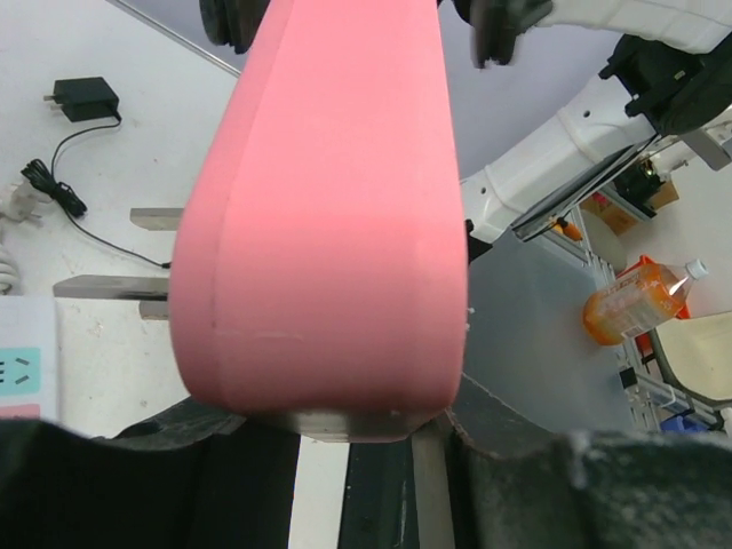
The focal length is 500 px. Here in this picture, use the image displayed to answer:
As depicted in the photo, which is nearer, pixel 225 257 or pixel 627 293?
pixel 225 257

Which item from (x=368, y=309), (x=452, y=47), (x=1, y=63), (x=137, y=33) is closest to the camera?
(x=368, y=309)

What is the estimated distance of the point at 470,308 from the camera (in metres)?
0.69

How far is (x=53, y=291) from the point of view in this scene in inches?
15.19

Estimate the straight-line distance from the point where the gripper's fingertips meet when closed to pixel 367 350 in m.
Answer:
0.08

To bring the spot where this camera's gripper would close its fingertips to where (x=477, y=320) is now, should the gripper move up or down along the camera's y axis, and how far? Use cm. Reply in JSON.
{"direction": "down", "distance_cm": 4.7}

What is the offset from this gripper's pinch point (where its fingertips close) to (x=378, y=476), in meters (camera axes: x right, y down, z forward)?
(0.014, 0.178, 0.330)

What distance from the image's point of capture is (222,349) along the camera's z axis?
67 mm

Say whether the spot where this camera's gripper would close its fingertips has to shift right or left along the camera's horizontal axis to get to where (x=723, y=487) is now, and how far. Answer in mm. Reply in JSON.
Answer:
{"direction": "right", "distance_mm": 25}

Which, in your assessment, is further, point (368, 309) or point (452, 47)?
point (452, 47)

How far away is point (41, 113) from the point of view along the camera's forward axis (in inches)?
19.60

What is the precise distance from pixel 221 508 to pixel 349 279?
3.4 cm

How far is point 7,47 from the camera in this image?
518 mm

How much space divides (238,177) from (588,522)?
0.06 meters

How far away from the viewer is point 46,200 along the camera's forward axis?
0.45 meters

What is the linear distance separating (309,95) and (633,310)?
820mm

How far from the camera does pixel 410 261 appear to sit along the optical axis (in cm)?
6.7

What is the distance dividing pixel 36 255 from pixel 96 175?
11.1 centimetres

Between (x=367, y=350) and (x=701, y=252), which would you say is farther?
(x=701, y=252)

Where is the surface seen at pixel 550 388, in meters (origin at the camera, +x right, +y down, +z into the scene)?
(0.269, 0.166, 0.712)

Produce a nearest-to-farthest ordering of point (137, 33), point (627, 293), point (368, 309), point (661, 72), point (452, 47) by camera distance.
1. point (368, 309)
2. point (661, 72)
3. point (137, 33)
4. point (452, 47)
5. point (627, 293)

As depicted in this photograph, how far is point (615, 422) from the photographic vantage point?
2.463ft

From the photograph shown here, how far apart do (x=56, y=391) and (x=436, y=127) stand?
1.207ft

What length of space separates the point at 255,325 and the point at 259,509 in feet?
0.12

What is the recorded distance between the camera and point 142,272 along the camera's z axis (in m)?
0.46

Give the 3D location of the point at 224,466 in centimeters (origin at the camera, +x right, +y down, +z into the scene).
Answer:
(-1.8, 2.5, 6.5)

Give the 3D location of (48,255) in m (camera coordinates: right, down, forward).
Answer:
(-0.272, -0.016, 0.425)
